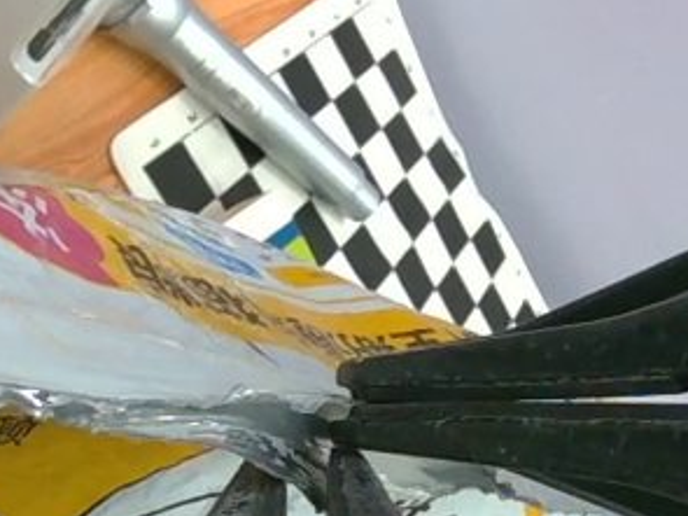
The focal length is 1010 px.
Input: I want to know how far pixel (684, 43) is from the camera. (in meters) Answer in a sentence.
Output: The depth of pixel (684, 43) is 0.720 m.
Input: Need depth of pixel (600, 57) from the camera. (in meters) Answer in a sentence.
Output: Looking through the camera, pixel (600, 57) is about 0.748 m away.
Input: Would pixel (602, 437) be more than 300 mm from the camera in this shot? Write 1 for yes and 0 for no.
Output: 0
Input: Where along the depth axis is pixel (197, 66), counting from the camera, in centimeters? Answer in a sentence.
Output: In camera coordinates, pixel (197, 66) has a depth of 53.4 cm.
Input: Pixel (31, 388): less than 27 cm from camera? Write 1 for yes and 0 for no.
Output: 1
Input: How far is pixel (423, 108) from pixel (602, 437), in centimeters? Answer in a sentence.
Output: The distance from pixel (423, 108) to pixel (602, 437) is 65.0 cm.
